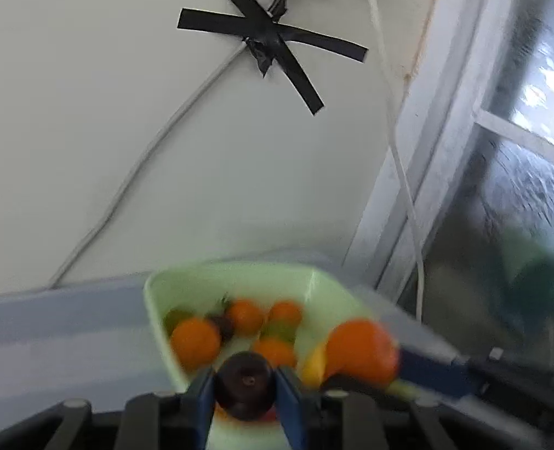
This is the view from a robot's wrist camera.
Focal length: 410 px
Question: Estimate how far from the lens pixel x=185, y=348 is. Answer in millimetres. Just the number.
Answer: 265

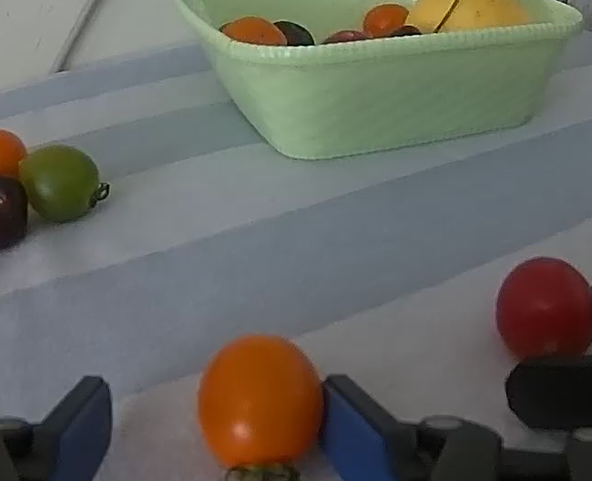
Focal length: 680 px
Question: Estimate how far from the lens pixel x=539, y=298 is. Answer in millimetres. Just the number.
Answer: 168

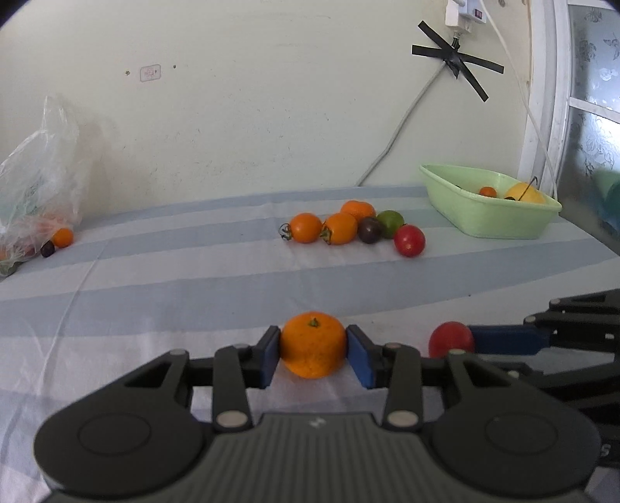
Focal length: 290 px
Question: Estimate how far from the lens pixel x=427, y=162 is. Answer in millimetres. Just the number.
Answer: 484

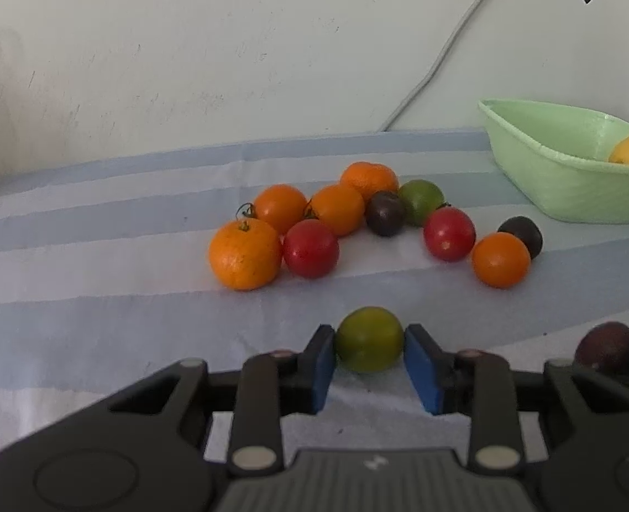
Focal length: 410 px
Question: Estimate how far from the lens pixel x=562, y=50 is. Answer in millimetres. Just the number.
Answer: 399

